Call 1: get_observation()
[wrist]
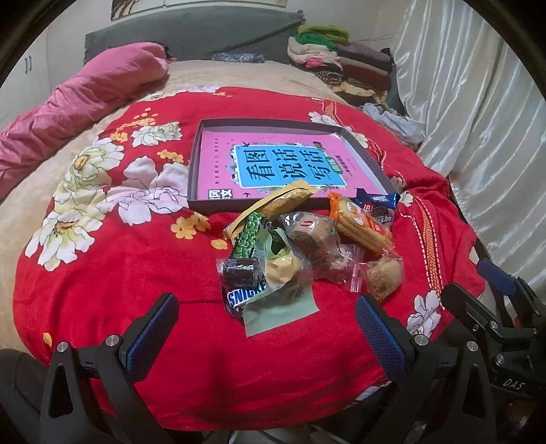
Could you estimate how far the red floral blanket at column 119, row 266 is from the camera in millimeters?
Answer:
roughly 183 mm
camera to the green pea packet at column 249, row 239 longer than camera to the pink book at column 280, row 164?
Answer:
no
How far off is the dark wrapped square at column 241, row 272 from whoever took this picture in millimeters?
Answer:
roughly 179 mm
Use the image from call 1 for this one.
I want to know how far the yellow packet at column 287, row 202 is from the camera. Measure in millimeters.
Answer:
roughly 209 mm
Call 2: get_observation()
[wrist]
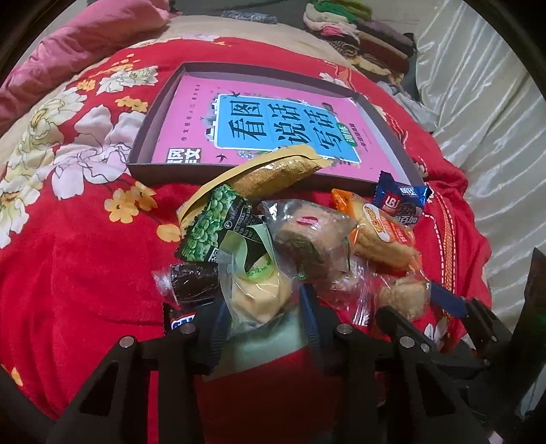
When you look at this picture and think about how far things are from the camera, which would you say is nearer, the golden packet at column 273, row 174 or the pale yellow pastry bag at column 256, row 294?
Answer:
the pale yellow pastry bag
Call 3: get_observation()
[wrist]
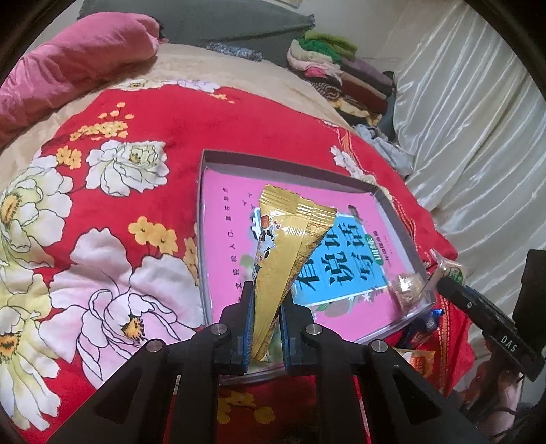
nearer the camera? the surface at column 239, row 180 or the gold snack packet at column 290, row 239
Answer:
the gold snack packet at column 290, row 239
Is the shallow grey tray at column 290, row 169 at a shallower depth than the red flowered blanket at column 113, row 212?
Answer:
no
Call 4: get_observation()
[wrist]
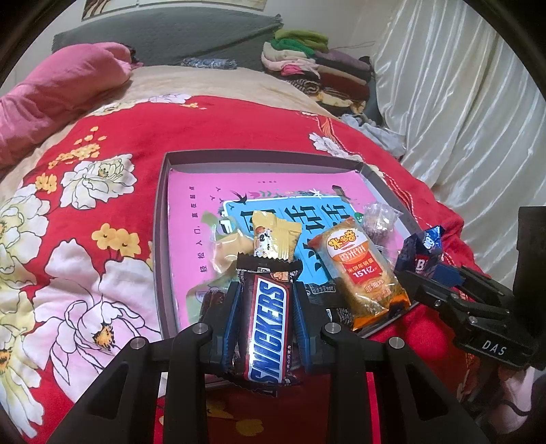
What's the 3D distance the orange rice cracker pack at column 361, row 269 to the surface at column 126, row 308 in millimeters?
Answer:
roughly 181 mm
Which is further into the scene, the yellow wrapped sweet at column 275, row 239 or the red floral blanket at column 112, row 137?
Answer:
the red floral blanket
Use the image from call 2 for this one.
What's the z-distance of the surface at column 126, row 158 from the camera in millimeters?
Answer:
roughly 157 mm
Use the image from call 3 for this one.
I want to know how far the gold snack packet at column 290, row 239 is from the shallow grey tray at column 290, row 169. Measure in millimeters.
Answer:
roughly 197 mm
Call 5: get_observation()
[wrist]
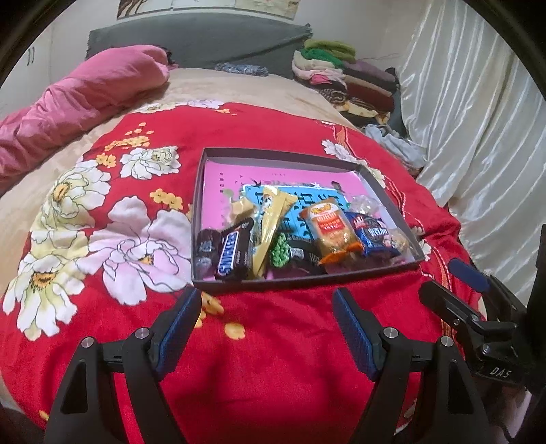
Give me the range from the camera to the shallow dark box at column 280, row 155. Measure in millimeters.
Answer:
roughly 340 mm
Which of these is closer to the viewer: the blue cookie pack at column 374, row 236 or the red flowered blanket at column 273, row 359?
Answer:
the red flowered blanket
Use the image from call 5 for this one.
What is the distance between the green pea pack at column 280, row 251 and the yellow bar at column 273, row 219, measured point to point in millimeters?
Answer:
roughly 33 mm
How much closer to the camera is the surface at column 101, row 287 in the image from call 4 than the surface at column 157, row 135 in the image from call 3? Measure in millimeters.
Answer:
113 mm
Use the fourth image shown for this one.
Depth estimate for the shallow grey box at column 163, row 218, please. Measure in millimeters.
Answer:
roughly 167 mm
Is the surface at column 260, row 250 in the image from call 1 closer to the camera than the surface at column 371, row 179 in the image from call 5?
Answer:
yes
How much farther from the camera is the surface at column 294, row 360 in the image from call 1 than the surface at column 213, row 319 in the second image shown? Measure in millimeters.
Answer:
79 mm
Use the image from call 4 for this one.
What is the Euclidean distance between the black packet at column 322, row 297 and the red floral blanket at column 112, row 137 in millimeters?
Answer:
roughly 369 mm
